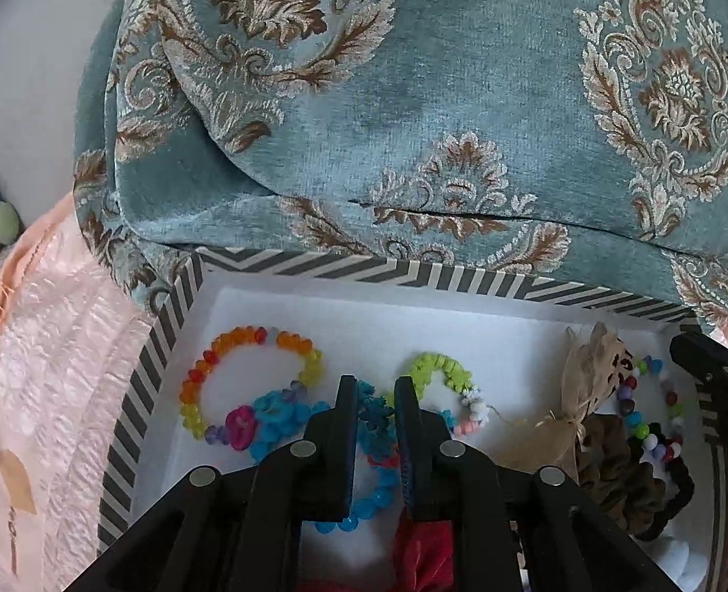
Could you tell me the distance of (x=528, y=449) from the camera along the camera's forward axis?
116 mm

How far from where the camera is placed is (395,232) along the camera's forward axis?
0.189 m

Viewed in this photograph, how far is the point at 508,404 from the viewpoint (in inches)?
5.88

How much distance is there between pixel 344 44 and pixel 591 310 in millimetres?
218

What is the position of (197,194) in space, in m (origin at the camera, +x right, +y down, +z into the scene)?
(-0.119, -0.073, 0.206)

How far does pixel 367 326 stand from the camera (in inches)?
6.84

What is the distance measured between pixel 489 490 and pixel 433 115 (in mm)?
200

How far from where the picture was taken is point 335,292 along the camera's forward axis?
17.8 cm

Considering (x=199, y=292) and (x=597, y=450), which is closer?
(x=597, y=450)

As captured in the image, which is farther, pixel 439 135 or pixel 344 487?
pixel 439 135

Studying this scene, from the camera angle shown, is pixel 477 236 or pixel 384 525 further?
pixel 477 236

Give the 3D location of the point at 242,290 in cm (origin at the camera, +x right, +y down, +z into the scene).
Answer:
(-7.0, -0.4, 18.2)

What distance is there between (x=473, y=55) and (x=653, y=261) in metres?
0.214

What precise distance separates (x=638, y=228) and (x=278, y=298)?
267mm

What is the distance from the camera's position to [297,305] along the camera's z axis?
180 millimetres

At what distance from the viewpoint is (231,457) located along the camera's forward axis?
0.133 meters

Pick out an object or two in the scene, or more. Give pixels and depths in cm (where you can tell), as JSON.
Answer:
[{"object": "brown scrunchie", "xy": [617, 473], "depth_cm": 10.6}, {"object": "orange-yellow bracelet", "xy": [251, 366]}, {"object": "multicolour round-bead bracelet", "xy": [638, 430]}, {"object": "blue bracelet", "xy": [277, 414]}, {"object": "teal damask cushion", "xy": [431, 122], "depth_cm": 18.4}]

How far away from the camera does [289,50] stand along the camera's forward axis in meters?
0.165
